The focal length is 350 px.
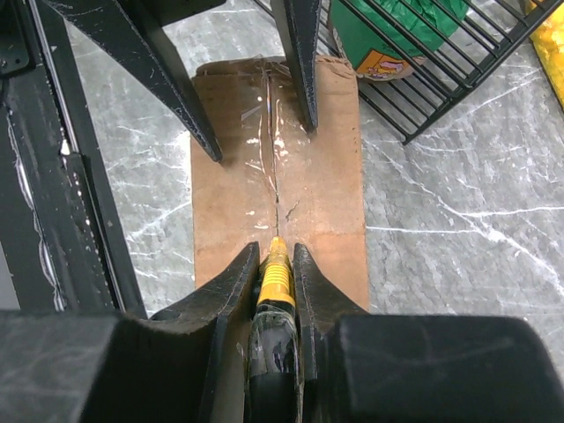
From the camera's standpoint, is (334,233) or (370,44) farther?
(370,44)

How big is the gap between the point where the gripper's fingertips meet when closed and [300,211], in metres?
0.056

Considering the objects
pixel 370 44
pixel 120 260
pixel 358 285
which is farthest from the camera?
pixel 120 260

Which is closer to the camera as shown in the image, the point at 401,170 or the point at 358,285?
the point at 358,285

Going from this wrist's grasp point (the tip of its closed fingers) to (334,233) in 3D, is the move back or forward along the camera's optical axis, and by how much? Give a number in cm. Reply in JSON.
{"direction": "forward", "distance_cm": 5.1}

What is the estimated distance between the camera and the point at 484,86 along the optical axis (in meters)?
0.413

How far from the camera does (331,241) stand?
0.656 ft

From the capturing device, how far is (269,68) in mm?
204

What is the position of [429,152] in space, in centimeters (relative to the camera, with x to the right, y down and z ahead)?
(16.9, -6.8, 41.4)

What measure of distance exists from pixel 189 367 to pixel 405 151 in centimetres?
40.7

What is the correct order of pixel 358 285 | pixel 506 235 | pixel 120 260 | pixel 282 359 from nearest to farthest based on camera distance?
pixel 282 359 → pixel 358 285 → pixel 506 235 → pixel 120 260

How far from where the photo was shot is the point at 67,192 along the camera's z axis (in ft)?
1.430

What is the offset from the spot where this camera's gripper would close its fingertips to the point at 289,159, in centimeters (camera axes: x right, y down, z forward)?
(0.6, -4.8, 5.3)

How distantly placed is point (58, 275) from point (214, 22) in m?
0.374

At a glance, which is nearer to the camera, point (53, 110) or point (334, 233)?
point (334, 233)

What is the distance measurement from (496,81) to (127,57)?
0.427 meters

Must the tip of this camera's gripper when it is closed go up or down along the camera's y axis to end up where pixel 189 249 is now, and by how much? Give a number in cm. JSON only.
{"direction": "down", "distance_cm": 3.1}

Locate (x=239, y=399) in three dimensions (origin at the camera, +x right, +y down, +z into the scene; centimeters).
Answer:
(-1.2, 4.6, 8.3)

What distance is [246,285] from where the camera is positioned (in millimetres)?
98

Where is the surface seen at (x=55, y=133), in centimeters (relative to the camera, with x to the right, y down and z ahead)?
(-29.9, -9.7, 44.0)

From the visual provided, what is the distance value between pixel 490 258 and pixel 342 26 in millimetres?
311

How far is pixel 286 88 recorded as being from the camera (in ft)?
0.669

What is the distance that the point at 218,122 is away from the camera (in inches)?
8.03

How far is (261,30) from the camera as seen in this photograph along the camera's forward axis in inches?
16.91

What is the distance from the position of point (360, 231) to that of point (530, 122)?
13.48 inches

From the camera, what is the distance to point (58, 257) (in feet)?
1.418

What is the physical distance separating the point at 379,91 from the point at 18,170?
0.461m
